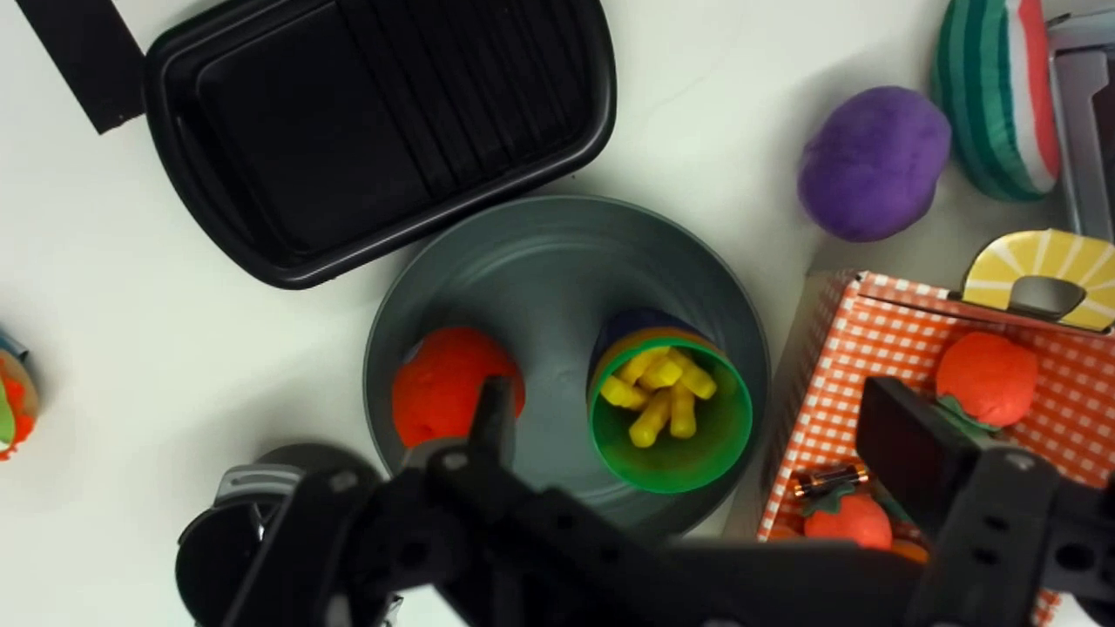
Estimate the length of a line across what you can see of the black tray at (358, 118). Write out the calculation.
True span ≈ 25.0 cm
Opposite edges: (155, 144), (604, 144)
Span in pixels = 604 - 155 = 449 px
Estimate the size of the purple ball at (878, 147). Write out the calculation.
True span ≈ 8.1 cm
Opposite edges: (845, 238), (900, 88)
Span in pixels = √((900 - 845)² + (238 - 88)²) = 160 px
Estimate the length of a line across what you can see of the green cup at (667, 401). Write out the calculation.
True span ≈ 8.1 cm
Opposite edges: (587, 401), (750, 401)
Span in pixels = 750 - 587 = 163 px
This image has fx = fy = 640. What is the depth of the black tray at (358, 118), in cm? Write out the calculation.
Depth = focal length · true span / span in pixels = 640 · 25.0 / 449 = 35.6 cm
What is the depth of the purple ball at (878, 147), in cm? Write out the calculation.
Depth = focal length · true span / span in pixels = 640 · 8.1 / 160 = 32.4 cm
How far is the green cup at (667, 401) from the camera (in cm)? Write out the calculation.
Depth = focal length · true span / span in pixels = 640 · 8.1 / 163 = 31.8 cm
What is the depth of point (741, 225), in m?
0.400
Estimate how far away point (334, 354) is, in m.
0.426
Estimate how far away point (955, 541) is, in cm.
8.7
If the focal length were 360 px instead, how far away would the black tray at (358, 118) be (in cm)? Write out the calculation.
Depth = focal length · true span / span in pixels = 360 · 25.0 / 449 = 20.0 cm
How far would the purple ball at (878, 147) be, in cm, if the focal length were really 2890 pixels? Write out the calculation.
Depth = focal length · true span / span in pixels = 2890 · 8.1 / 160 = 146.3 cm
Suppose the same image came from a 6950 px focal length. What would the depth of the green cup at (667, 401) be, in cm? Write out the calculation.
Depth = focal length · true span / span in pixels = 6950 · 8.1 / 163 = 345.4 cm
